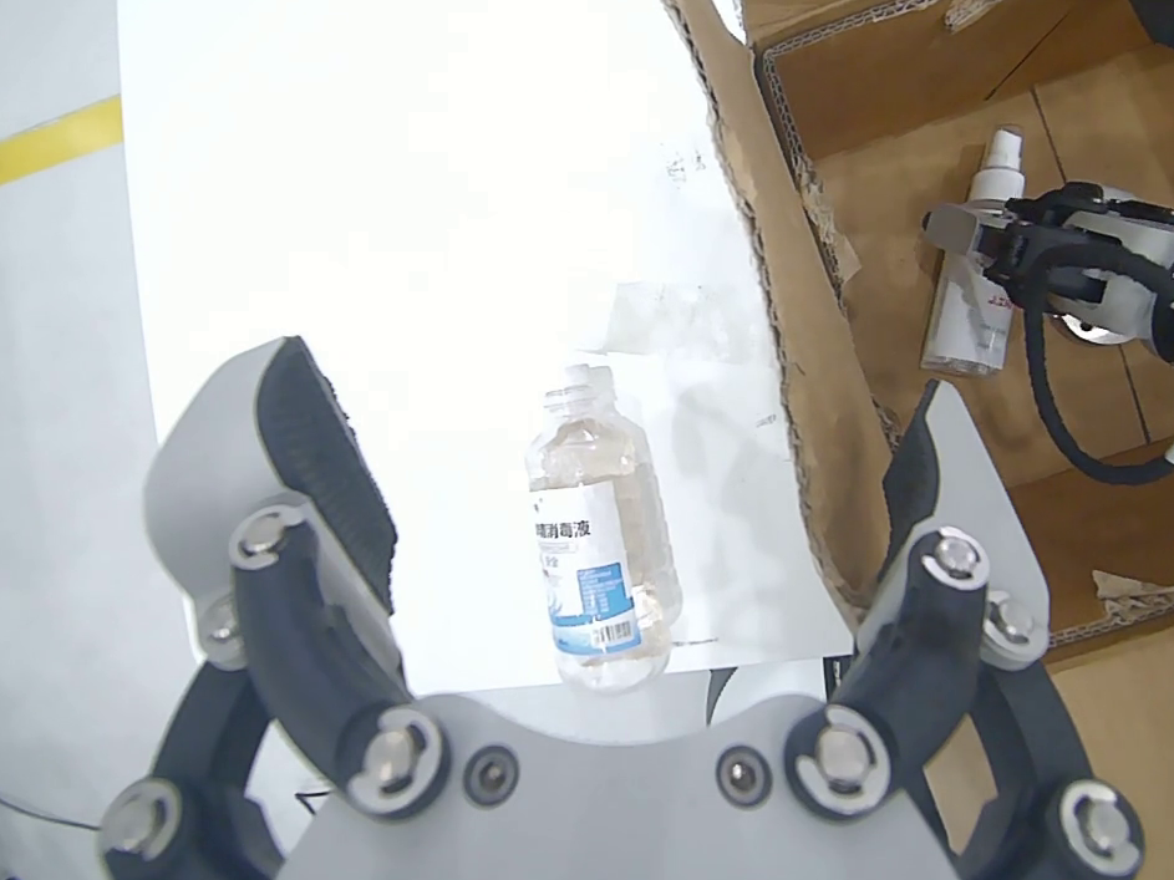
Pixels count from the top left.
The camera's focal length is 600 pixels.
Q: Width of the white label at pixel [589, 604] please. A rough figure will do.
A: 46 millimetres.
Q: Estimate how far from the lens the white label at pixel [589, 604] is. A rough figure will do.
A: 314 millimetres.
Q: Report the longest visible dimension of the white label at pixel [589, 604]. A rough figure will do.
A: 90 millimetres.
